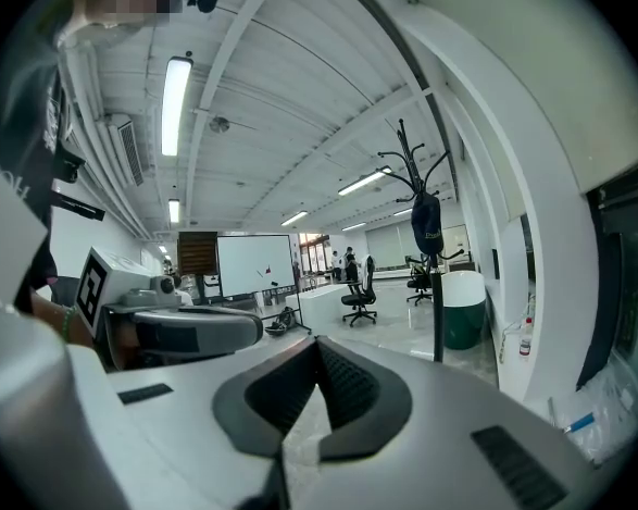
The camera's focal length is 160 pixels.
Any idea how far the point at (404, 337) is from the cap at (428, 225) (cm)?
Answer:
~190.8 cm
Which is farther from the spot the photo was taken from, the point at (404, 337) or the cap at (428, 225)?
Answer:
the point at (404, 337)
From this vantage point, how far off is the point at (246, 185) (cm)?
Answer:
~309.9 cm
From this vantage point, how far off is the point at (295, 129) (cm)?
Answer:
~193.0 cm
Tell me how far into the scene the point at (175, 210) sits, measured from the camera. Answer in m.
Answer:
~2.606 m
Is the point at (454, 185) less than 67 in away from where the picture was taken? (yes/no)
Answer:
no
